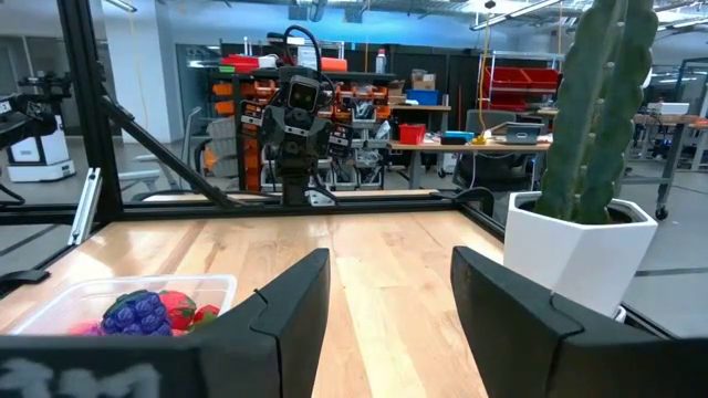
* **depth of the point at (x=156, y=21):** 4.681m
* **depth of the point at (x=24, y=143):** 3.506m
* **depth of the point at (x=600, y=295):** 0.342m
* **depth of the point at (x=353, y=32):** 4.922m
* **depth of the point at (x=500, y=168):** 3.076m
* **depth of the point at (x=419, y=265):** 0.539m
